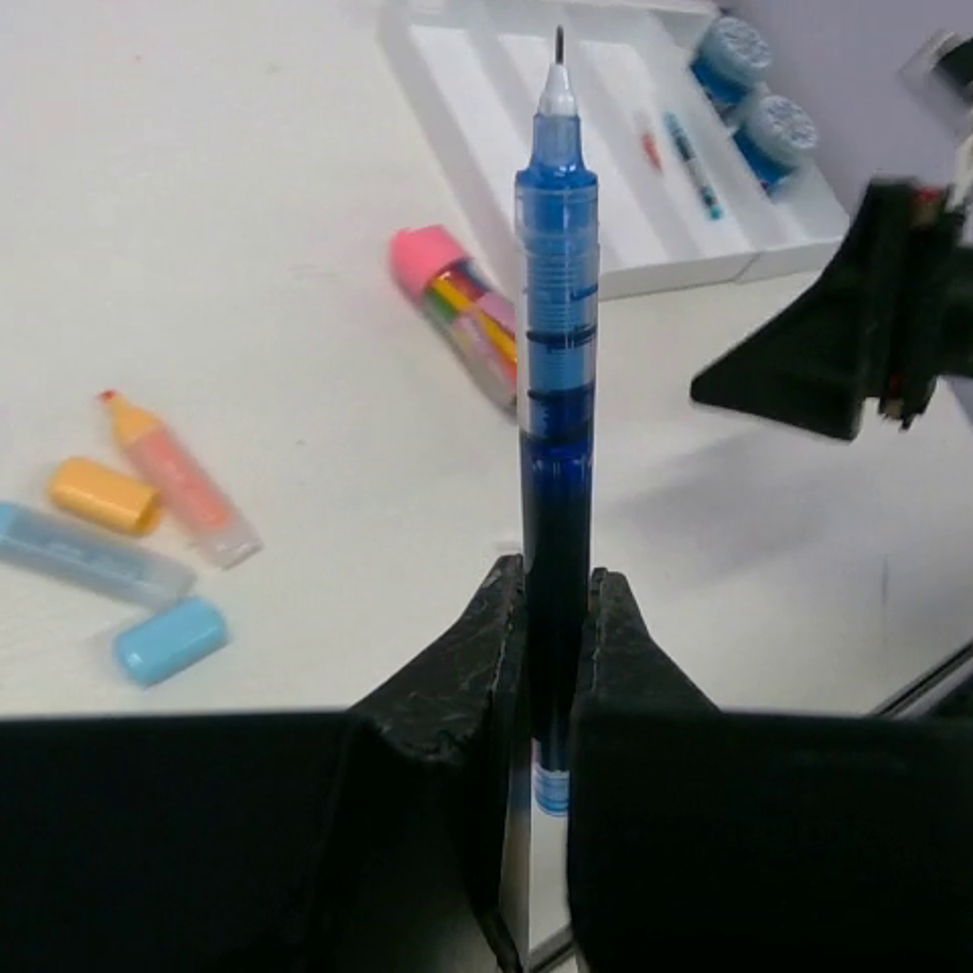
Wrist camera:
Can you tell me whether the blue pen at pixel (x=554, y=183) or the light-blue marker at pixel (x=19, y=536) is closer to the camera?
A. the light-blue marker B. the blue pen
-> B
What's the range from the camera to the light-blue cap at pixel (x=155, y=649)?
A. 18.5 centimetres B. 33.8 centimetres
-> B
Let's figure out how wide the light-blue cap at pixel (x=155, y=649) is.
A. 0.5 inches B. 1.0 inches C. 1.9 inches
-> B
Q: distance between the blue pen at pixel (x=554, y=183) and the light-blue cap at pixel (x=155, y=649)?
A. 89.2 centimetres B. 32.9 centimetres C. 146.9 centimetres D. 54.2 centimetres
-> B
